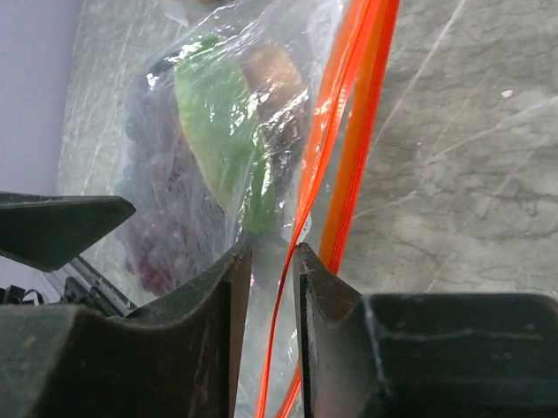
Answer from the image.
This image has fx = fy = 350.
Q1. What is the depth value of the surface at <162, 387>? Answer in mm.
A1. Roughly 55 mm from the viewpoint.

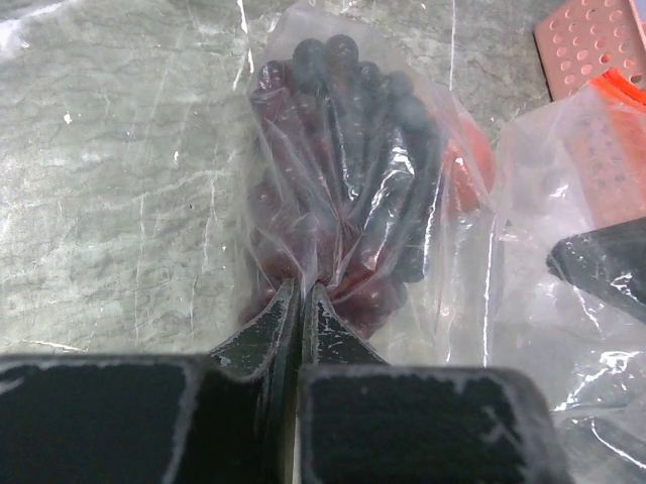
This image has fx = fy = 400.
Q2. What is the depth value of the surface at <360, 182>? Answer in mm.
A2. Roughly 176 mm from the viewpoint.

